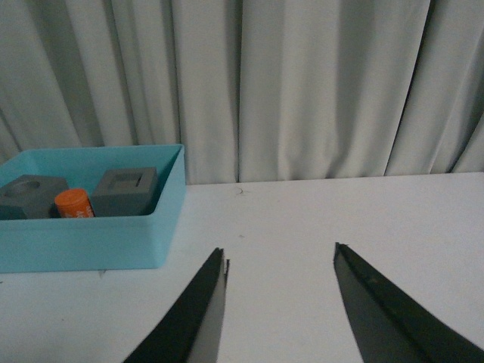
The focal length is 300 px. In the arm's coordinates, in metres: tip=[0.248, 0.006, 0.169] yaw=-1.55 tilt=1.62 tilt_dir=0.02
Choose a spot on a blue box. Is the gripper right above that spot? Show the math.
Blue box: at (123, 245)
Where the gripper would land: below the image
Offset right in the image ≈ -0.181 m
Offset up in the image ≈ 0.251 m
Image right, in the arm's axes = (cos(yaw), sin(yaw)) = (cos(-1.55), sin(-1.55)) = (0.021, -1.000)
Image up, in the arm's axes = (-sin(yaw), cos(yaw)) = (1.000, 0.021)
Move = offset right · image right + offset up · image up = -0.181 · (0.021, -1.000) + 0.251 · (1.000, 0.021) = (0.247, 0.186) m
New position = tip + move = (0.248, 0.006) + (0.247, 0.186) = (0.495, 0.192) m
Length of the move = √(0.247² + 0.186²) = 0.309 m
Lined up (within 0.02 m)? 0.309 ≥ 0.02, so no
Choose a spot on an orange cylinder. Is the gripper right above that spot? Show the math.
Orange cylinder: at (72, 203)
Where the gripper would land: below the image
Offset right in the image ≈ -0.275 m
Offset up in the image ≈ 0.313 m
Image right, in the arm's axes = (cos(yaw), sin(yaw)) = (cos(-1.55), sin(-1.55)) = (0.021, -1.000)
Image up, in the arm's axes = (-sin(yaw), cos(yaw)) = (1.000, 0.021)
Move = offset right · image right + offset up · image up = -0.275 · (0.021, -1.000) + 0.313 · (1.000, 0.021) = (0.307, 0.282) m
New position = tip + move = (0.248, 0.006) + (0.307, 0.282) = (0.555, 0.288) m
Length of the move = √(0.307² + 0.282²) = 0.417 m
Lined up (within 0.02 m)? 0.417 ≥ 0.02, so no
